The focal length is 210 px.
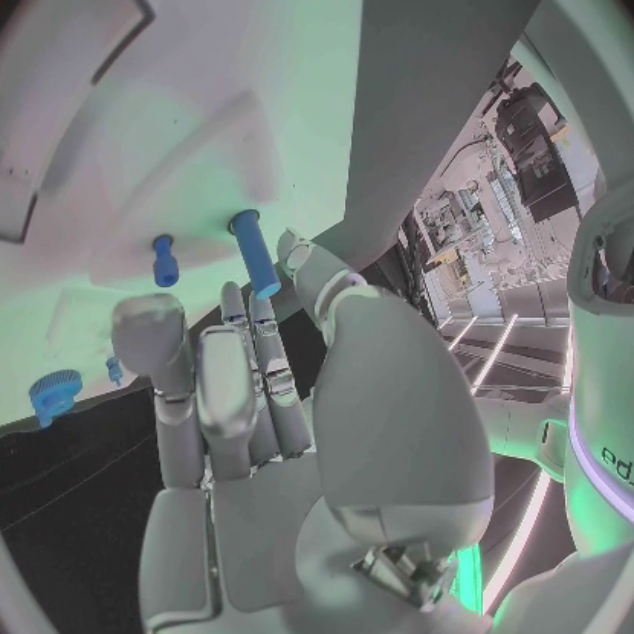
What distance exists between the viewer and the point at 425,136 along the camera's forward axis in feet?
0.503

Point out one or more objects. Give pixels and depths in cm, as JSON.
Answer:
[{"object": "blue cylindrical peg", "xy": [254, 251], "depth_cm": 11.6}, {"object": "shorter blue peg", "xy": [164, 257], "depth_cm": 8.5}]

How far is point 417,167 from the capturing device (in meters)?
0.205

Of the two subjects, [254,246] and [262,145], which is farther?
[254,246]

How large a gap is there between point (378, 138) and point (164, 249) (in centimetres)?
15.1

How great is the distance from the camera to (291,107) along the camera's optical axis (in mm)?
78

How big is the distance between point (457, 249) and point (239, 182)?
403.5 centimetres

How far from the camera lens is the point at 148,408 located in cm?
63.1

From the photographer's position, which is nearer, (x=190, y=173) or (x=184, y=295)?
(x=190, y=173)

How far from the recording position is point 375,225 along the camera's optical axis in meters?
0.318

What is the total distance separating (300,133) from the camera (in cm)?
9.4

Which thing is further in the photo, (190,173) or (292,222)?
(292,222)

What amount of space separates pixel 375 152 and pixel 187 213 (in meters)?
0.139

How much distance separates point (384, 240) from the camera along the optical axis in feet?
1.522

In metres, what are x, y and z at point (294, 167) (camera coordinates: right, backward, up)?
(-0.014, -0.115, 0.073)

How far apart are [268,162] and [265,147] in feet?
0.033

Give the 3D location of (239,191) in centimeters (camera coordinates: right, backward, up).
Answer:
(-4.3, -10.3, 5.6)

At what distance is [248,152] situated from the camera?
8.6 cm
